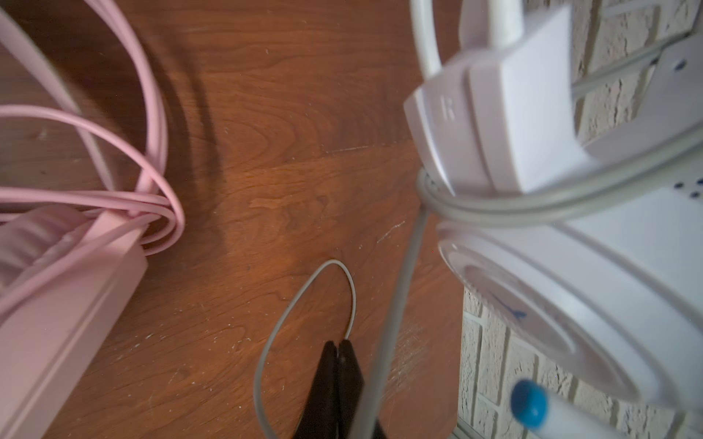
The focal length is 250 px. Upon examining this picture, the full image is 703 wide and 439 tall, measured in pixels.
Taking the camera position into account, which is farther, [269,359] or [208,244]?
[269,359]

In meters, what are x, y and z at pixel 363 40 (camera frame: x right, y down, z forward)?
(0.026, -0.157, 0.239)

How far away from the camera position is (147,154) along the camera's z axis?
12.2cm

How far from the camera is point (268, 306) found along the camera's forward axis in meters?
0.230

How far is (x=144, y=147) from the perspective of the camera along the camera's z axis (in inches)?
6.26

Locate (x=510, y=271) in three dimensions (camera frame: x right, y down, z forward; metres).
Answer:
(0.051, 0.016, 0.073)

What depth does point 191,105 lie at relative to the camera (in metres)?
0.170

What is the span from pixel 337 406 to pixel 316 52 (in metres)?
0.233

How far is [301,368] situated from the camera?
0.873ft

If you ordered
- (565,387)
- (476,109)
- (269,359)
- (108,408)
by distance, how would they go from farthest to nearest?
(565,387) → (269,359) → (108,408) → (476,109)

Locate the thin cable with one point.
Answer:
(398, 304)

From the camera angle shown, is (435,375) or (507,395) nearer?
(435,375)

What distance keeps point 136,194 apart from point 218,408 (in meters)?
0.202

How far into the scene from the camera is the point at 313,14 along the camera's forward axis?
8.15 inches

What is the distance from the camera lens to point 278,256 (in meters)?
0.227

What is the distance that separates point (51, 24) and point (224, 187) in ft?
0.379

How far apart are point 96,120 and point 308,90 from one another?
14.5 centimetres

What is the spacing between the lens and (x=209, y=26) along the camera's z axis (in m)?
0.168
